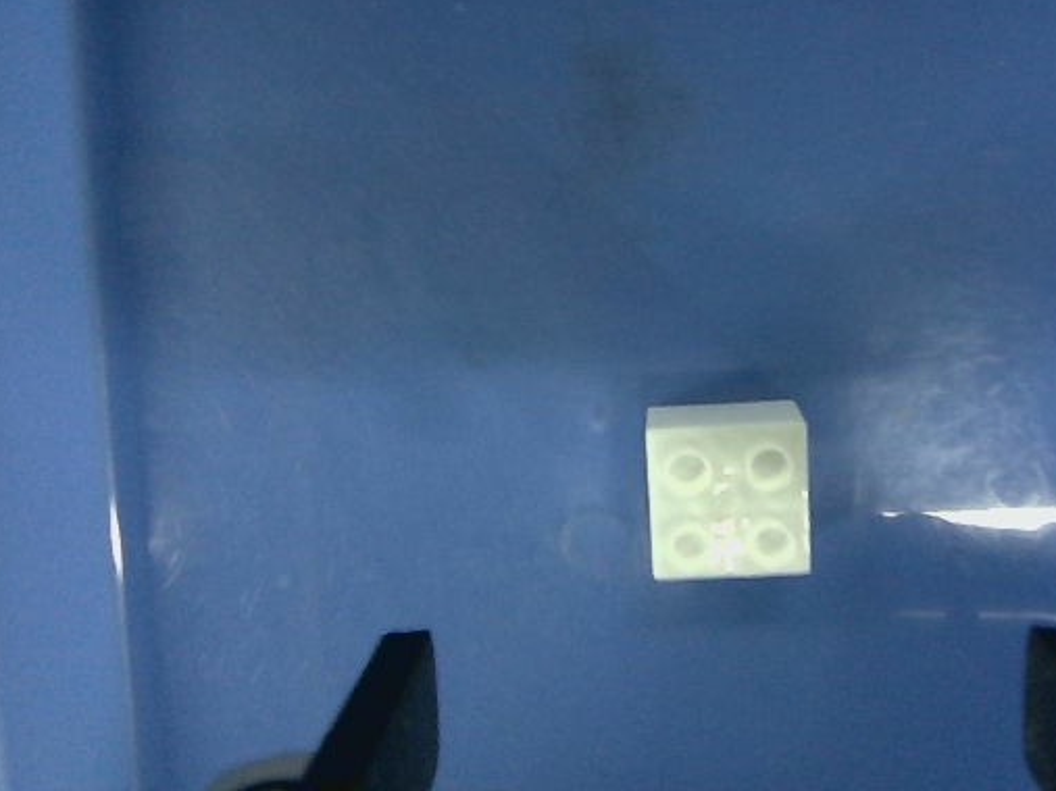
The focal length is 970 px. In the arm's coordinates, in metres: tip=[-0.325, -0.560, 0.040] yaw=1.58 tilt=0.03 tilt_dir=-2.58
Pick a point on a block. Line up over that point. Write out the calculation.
Block: at (725, 467)
Going straight down, the gripper lands at: (725, 564)
Error right in the image ≈ 0.001 m
Error up in the image ≈ 0.021 m
Image right, in the arm's axes = (cos(yaw), sin(yaw)) = (cos(1.58), sin(1.58)) = (-0.009, 1.000)
Image up, in the arm's axes = (-sin(yaw), cos(yaw)) = (-1.000, -0.009)
Move = error right × image right + error up × image up = 0.001 × (-0.009, 1.000) + 0.021 × (-1.000, -0.009) = (-0.021, 0.001) m
Target = tip + move = (-0.325, -0.560) + (-0.021, 0.001) = (-0.346, -0.559) m
Distance to move = √((-0.021)² + 0.001²) = 0.021 m
Already lined up (within 0.02 m)? 0.021 ≥ 0.02, so no
